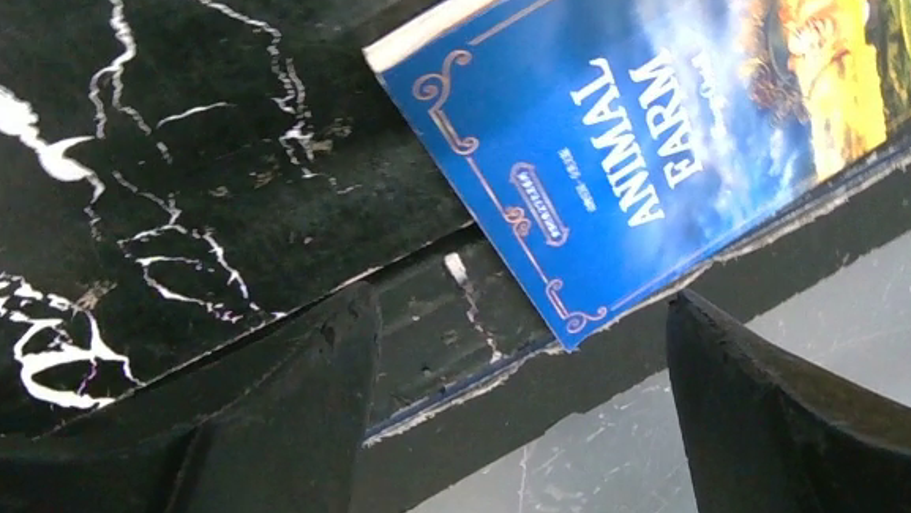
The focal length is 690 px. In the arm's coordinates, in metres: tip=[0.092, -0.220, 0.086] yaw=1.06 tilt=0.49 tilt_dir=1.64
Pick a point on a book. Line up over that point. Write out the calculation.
Book: at (667, 71)
Going straight down, the gripper lands at: (436, 166)
Error right in the image ≈ 0.075 m
Error up in the image ≈ 0.016 m
Image right, in the arm's axes = (cos(yaw), sin(yaw)) = (cos(1.06), sin(1.06)) = (0.489, 0.872)
Image up, in the arm's axes = (-sin(yaw), cos(yaw)) = (-0.872, 0.489)
Move = error right × image right + error up × image up = 0.075 × (0.489, 0.872) + 0.016 × (-0.872, 0.489) = (0.023, 0.073) m
Goal = tip + move = (0.092, -0.220) + (0.023, 0.073) = (0.115, -0.147) m
Length of the move = √(0.023² + 0.073²) = 0.077 m
Already lined up (within 0.02 m)? 0.077 ≥ 0.02, so no
